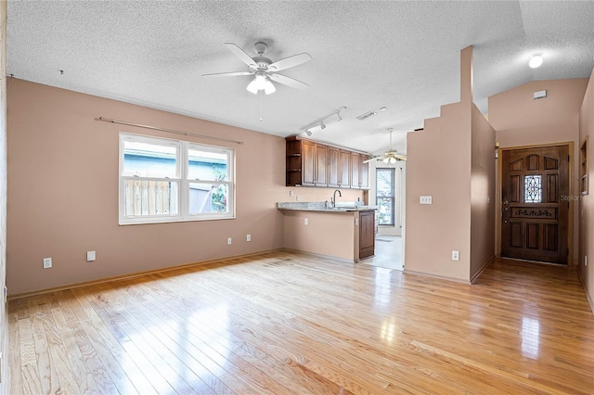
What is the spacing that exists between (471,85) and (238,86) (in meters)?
3.12

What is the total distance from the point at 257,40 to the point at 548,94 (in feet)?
16.6

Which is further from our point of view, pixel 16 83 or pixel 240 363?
pixel 16 83

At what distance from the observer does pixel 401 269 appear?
4.57 meters

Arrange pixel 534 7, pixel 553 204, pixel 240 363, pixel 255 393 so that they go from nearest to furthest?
pixel 255 393 < pixel 240 363 < pixel 534 7 < pixel 553 204

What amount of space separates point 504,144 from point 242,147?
4.88 metres

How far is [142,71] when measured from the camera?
134 inches

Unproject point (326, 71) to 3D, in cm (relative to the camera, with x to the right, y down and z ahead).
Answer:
(39, -169, 389)

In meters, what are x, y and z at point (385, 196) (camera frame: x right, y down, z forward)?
(2.77, -0.04, 9.04)

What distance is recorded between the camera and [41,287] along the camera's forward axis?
133 inches

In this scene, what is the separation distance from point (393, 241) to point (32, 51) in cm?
732

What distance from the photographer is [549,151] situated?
494 cm

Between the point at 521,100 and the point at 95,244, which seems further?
the point at 521,100

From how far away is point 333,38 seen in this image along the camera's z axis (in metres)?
3.16

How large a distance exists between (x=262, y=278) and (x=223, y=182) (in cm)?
208

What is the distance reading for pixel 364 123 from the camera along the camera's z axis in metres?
6.23

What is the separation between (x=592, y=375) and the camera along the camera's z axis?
1878mm

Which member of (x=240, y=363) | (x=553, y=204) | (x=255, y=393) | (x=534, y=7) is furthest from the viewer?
(x=553, y=204)

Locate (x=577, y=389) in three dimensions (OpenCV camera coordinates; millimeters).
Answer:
(1700, 1166, 1749)

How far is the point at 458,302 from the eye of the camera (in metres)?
3.14

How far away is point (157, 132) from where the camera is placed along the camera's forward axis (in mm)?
4383

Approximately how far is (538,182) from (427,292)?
3.42 m

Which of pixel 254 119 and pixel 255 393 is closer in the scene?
pixel 255 393
